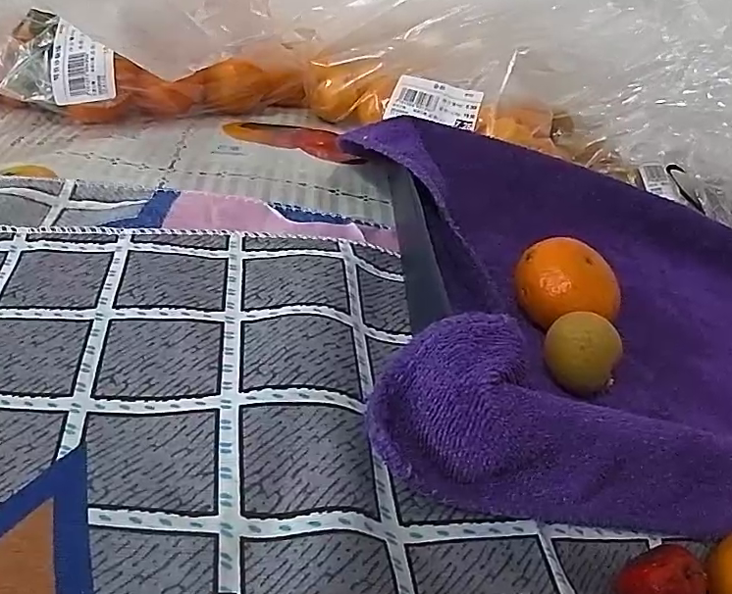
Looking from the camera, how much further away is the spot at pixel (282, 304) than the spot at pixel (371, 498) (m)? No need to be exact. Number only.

0.05

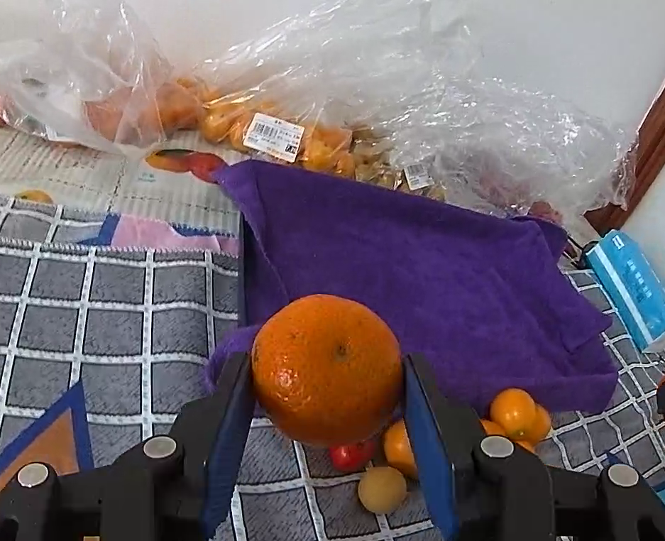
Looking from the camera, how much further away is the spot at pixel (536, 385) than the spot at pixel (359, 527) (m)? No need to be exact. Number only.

0.08

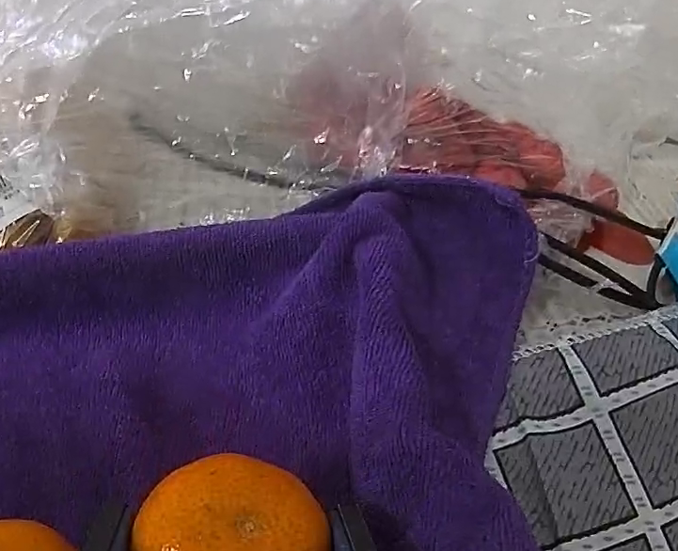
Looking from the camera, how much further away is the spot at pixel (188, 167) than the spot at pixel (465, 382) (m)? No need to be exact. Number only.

0.06

